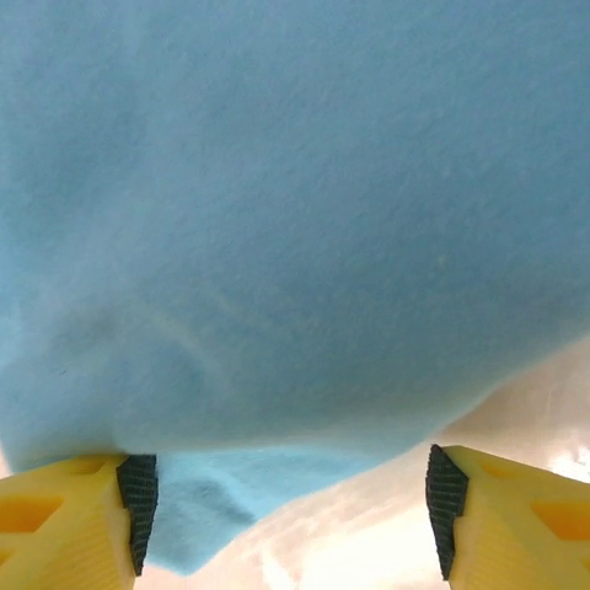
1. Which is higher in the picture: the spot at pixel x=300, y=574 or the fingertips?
In the picture, the fingertips appear higher than the spot at pixel x=300, y=574.
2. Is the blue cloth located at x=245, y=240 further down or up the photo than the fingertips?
The blue cloth located at x=245, y=240 is further up in the photo.
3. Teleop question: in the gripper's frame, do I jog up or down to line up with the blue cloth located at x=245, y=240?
Move the gripper up.
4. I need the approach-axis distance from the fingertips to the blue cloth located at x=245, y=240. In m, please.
0.013 m ahead.
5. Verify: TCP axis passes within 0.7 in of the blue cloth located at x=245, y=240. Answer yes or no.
No.
